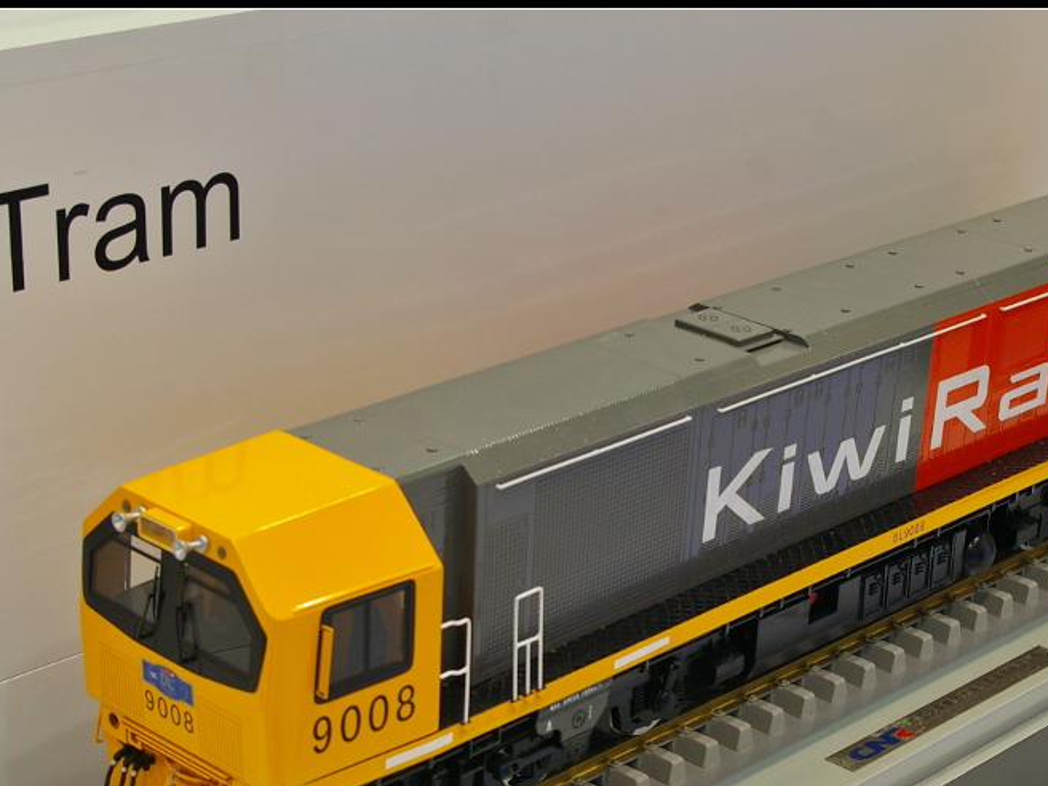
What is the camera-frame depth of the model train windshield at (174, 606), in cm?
97.6
